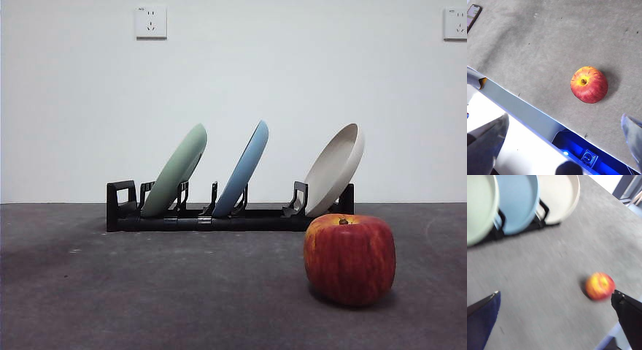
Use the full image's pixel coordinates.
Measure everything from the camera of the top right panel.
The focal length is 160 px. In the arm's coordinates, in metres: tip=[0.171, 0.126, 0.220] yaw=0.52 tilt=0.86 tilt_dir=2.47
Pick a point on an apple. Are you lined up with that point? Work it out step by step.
Apple: pixel (589, 84)
Where the gripper would land if lowered straight down: (609, 141)
Gap right in the image ≈ -0.017 m
Gap up in the image ≈ 0.094 m
Image right, in the arm's axes = (cos(yaw), sin(yaw)) = (cos(0.52), sin(0.52)) = (0.868, 0.497)
Image up, in the arm's axes = (-sin(yaw), cos(yaw)) = (-0.497, 0.868)
Move = gap right * image right + gap up * image up = -0.017 * (0.868, 0.497) + 0.094 * (-0.497, 0.868) = (-0.061, 0.073) m
Goal = tip + move = (0.171, 0.126) + (-0.061, 0.073) = (0.110, 0.199) m
Length of the move = sqrt((-0.061)^2 + 0.073^2) = 0.095 m
Lined up (within 0.02 m)? 0.095 >= 0.02, so no
